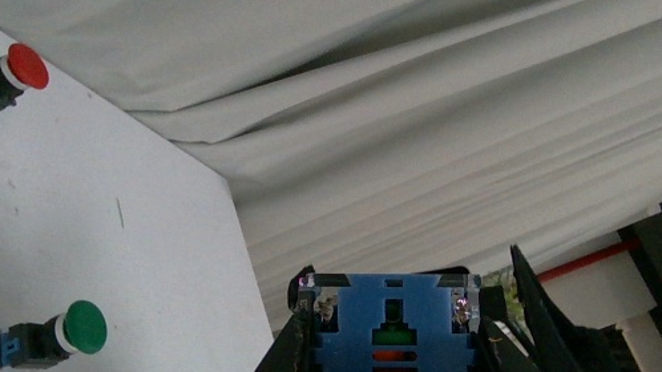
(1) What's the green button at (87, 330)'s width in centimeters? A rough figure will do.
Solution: 3 cm
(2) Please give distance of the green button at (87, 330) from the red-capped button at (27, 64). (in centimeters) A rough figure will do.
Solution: 21 cm
